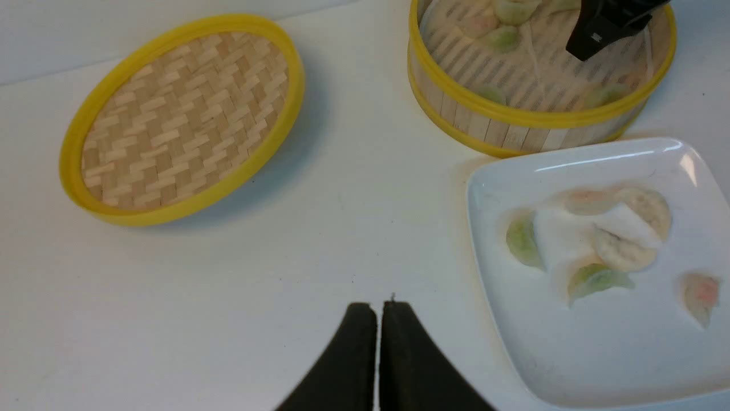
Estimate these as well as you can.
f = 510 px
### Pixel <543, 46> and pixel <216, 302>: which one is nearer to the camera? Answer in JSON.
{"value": "pixel <216, 302>"}

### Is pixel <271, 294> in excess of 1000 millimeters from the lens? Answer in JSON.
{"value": false}

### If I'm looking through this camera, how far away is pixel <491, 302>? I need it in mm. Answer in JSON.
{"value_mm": 447}

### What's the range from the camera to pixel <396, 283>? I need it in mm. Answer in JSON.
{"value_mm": 462}

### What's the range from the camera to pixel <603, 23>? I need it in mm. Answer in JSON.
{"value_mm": 429}

